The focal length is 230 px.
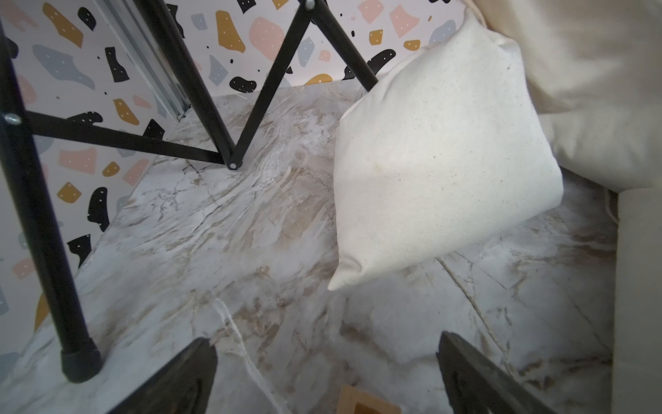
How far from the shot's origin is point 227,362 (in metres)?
0.160

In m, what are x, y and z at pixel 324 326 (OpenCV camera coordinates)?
(-0.002, 0.074, 0.165)

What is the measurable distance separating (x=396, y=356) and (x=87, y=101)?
45.9cm

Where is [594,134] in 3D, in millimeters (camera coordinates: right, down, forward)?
(183, -52, 158)

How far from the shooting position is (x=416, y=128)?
0.421ft

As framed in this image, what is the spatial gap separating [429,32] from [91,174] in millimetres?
518

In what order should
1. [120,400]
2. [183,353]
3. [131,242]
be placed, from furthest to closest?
[131,242], [120,400], [183,353]

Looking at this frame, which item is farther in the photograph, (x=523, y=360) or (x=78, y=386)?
(x=78, y=386)

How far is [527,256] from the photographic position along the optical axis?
6.83 inches

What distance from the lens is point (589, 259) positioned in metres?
0.166

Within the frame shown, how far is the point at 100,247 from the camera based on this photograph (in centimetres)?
24.0

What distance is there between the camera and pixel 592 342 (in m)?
0.139

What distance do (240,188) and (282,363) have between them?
176 millimetres

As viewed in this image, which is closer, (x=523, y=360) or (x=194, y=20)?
(x=523, y=360)

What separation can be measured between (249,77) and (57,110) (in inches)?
9.80

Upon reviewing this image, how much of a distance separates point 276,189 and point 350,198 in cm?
13.2

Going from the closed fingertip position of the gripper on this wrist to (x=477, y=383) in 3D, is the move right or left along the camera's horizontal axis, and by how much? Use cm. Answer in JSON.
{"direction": "right", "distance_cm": 4.6}

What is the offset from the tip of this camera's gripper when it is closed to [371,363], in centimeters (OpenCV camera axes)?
(2.8, 3.8, 5.3)

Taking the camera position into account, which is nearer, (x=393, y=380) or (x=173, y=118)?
(x=393, y=380)

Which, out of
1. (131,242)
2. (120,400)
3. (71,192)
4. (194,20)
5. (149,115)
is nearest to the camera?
(120,400)

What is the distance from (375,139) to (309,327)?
0.127 metres

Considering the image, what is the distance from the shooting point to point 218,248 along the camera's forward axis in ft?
0.715

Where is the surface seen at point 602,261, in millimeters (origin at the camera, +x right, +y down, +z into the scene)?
(196, 30, 164)

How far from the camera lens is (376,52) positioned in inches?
14.67

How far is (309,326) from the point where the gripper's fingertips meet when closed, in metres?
0.076

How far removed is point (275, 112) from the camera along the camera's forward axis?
35.6 cm

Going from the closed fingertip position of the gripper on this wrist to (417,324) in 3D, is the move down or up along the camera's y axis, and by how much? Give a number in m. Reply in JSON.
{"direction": "down", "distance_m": 0.019}
